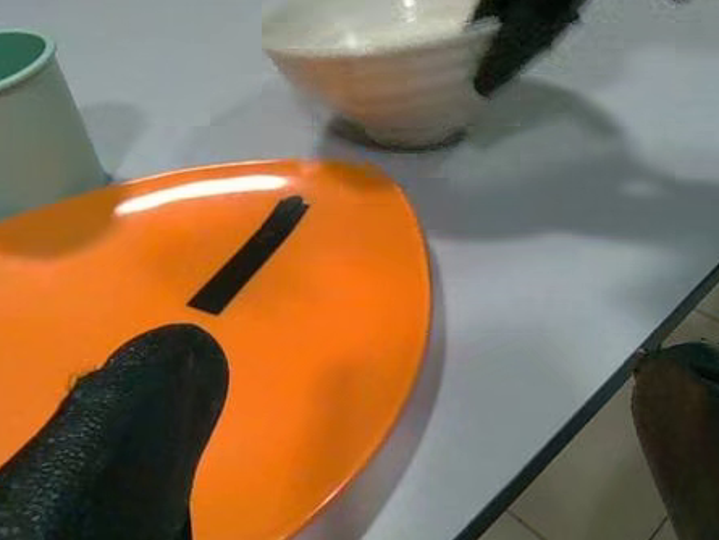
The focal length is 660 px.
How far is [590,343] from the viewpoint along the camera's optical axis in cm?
24.7

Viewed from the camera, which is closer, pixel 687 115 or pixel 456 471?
pixel 456 471

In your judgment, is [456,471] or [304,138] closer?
[456,471]

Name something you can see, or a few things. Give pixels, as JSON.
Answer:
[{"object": "white ribbed bowl", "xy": [391, 39]}]

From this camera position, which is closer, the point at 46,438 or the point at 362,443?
the point at 46,438

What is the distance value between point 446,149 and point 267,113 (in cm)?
11.9

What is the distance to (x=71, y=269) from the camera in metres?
0.307

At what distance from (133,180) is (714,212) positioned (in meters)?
0.280

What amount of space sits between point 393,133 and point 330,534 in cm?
21.5

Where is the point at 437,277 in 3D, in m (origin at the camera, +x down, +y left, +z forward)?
(0.003, -0.034, 0.284)

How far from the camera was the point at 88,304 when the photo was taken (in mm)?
292

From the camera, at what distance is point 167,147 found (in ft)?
1.289

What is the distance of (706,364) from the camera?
0.267ft

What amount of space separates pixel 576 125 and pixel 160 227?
224mm

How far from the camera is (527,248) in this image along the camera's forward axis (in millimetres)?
291

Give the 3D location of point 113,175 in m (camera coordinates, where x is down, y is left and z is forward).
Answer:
(-0.053, 0.138, 0.378)

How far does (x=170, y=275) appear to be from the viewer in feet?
0.988

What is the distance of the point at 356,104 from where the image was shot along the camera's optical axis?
0.328m
